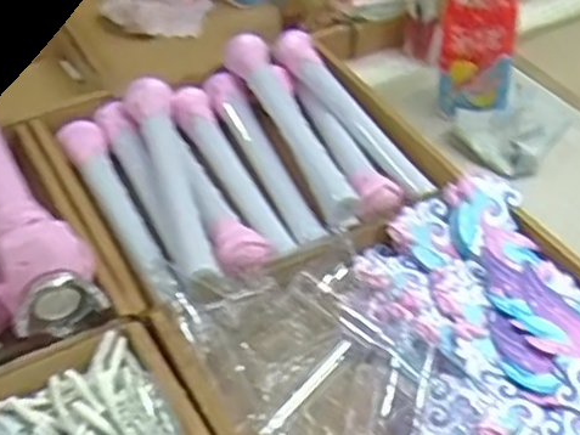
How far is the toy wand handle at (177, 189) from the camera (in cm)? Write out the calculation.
Edge pixels: (141, 77), (196, 275)
Actual span ≈ 21.6 cm
Apparent span = √((196 - 141)² + (275 - 77)²) = 205 px
Focal length ≈ 770 px
Depth = focal length · actual span / apparent span = 770 · 21.6 / 205 = 81.1 cm
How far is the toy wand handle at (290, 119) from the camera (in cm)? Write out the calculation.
Edge pixels: (232, 37), (351, 219)
Actual span ≈ 25.2 cm
Apparent span = √((351 - 232)² + (219 - 37)²) = 217 px
Depth = focal length · actual span / apparent span = 770 · 25.2 / 217 = 89.4 cm
